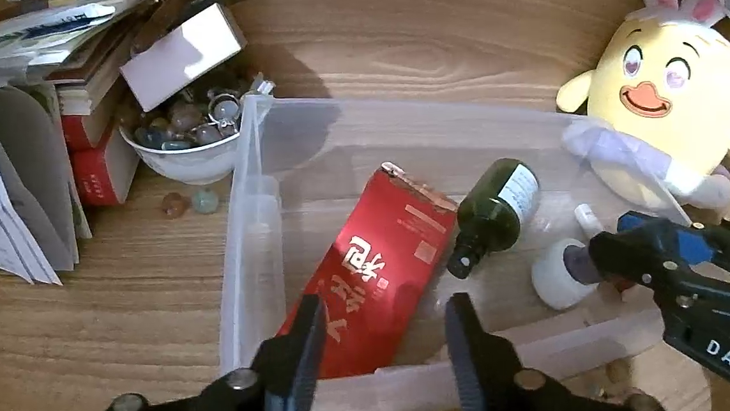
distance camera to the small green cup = Not in frame
pixel of the red tea pouch = column 375, row 278
dark green spray bottle (x, y) = column 492, row 209
yellow chick plush pixel = column 674, row 100
